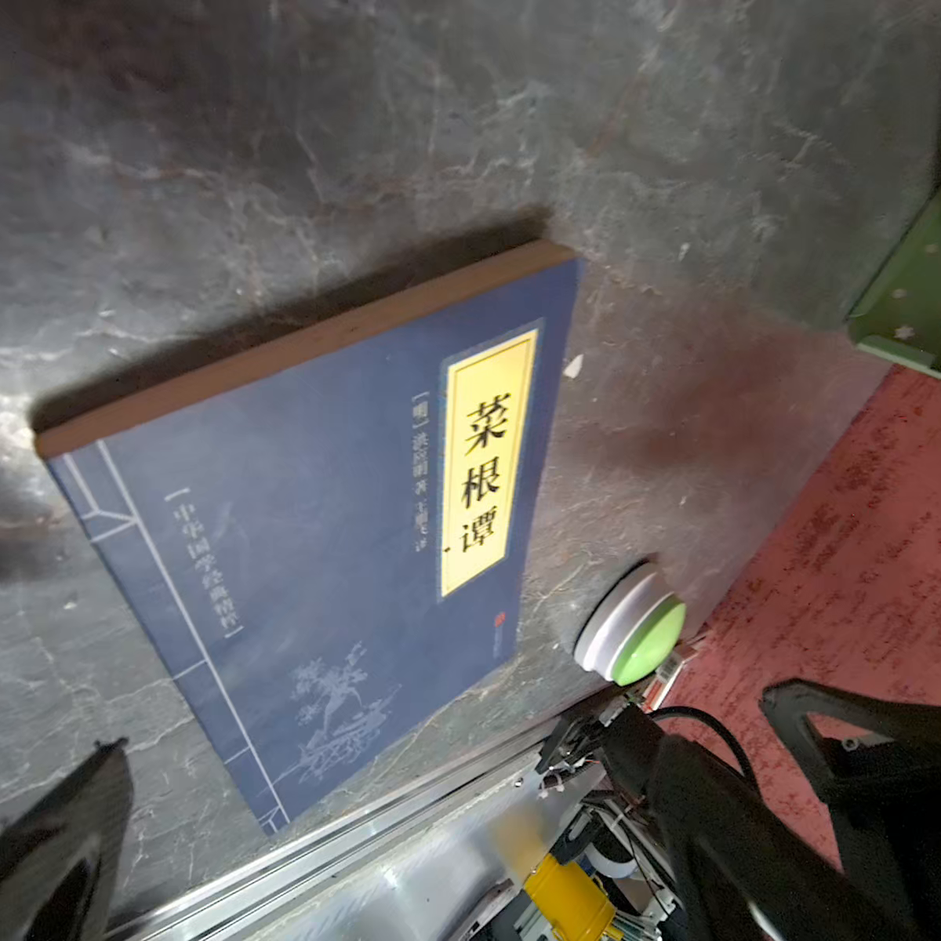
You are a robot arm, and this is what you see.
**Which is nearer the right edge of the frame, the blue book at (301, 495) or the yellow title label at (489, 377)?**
the yellow title label

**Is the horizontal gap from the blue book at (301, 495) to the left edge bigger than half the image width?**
no

